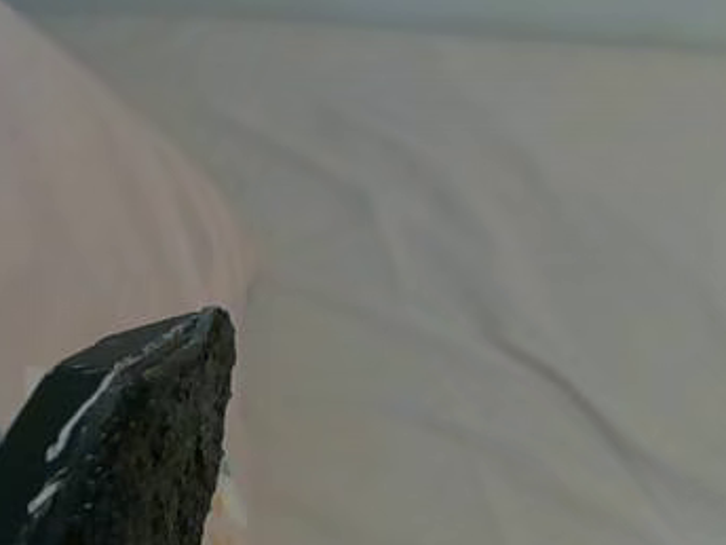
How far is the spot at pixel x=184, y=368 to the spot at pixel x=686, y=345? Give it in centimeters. They're about 54.6 cm apart.
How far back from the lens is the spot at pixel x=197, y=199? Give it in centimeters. It's 45.3 cm away.
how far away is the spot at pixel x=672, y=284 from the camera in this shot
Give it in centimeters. Estimated at 62.4 cm.
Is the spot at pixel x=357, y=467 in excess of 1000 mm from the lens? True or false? False
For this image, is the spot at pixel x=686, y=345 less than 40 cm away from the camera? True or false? False
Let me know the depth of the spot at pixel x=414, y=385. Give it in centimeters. That's 52.5 cm.
